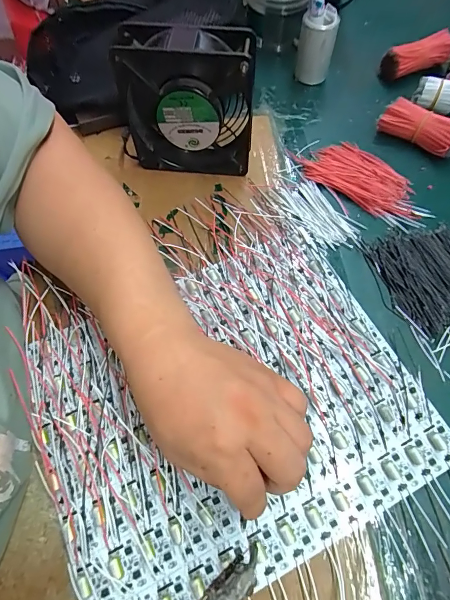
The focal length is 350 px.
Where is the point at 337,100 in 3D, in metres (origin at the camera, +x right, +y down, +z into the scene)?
(0.146, -0.255, 0.463)

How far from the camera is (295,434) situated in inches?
8.02

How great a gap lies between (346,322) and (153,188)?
0.254 meters

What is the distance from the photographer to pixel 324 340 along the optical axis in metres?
0.294

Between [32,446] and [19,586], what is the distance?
0.296 feet

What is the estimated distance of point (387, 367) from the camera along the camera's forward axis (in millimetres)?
285

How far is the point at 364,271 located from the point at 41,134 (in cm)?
29.9

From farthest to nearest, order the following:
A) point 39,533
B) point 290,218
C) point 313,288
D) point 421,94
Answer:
point 421,94 → point 290,218 → point 313,288 → point 39,533

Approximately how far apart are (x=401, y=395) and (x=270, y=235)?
0.606 feet

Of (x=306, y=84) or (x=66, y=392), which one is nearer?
(x=66, y=392)

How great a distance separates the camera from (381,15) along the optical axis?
0.538 meters

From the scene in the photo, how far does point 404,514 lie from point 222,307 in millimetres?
211

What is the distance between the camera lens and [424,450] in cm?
25.6

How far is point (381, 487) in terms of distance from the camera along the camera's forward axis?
0.245 metres

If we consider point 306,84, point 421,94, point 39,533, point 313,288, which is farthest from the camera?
point 306,84

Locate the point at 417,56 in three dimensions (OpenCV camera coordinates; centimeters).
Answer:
(23.7, -29.6, 44.1)

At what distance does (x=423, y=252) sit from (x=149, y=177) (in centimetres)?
30.1

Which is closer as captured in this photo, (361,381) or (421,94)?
(361,381)

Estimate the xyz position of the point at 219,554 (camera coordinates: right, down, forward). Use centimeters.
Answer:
(-0.4, 17.7, 22.8)

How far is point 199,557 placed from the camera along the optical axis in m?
0.227

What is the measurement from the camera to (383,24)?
52.4 cm

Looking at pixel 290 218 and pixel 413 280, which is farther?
pixel 290 218

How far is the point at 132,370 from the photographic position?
0.223 metres
